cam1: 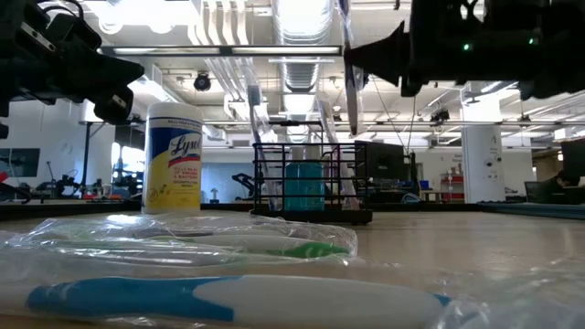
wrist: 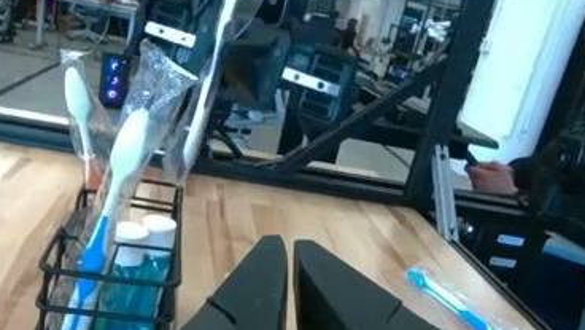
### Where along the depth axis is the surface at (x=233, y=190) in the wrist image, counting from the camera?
It's roughly 724 millimetres from the lens.

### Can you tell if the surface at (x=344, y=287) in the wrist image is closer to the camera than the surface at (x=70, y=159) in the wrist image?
Yes.

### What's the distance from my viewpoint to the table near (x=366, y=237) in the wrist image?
Estimated at 681 millimetres.

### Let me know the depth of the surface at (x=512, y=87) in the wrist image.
Depth: 3656 millimetres.

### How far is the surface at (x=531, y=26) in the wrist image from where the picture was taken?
3547 millimetres or so.

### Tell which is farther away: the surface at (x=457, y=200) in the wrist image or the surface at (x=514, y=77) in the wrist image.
The surface at (x=514, y=77) in the wrist image.

